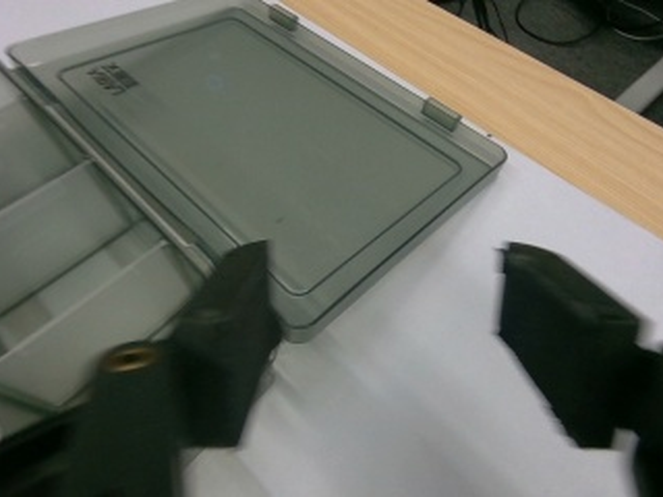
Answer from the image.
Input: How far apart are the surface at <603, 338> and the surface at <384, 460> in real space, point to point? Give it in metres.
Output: 0.101
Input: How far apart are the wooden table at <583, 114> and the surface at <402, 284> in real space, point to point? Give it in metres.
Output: 0.171
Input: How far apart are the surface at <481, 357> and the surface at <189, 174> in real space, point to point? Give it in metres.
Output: 0.150
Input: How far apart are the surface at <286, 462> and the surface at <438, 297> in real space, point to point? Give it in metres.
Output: 0.083
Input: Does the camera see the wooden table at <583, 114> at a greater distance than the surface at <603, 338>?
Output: yes
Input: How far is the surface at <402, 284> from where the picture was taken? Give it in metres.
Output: 0.182
